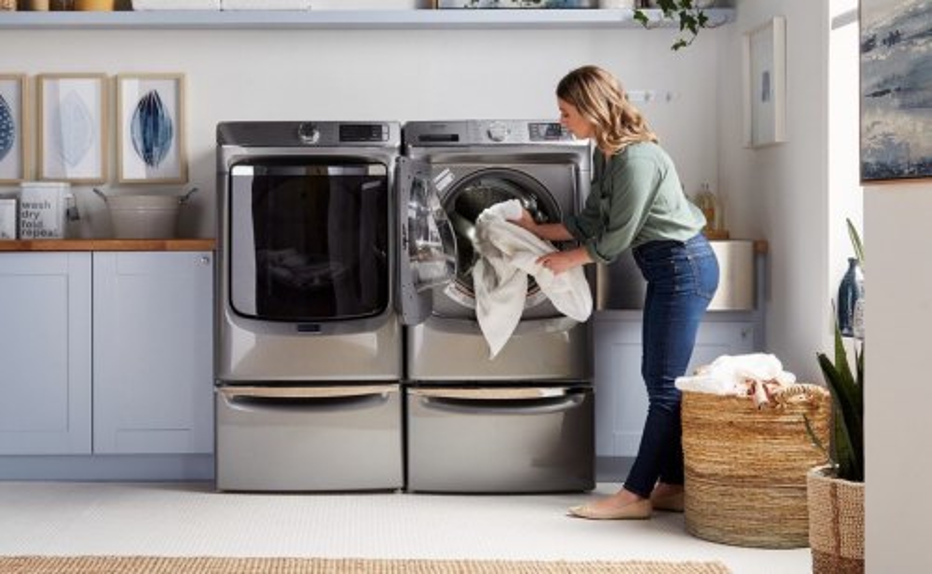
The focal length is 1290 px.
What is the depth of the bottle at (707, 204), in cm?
490.2
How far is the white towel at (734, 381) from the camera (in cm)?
358.2
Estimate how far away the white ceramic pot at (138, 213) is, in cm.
481.2
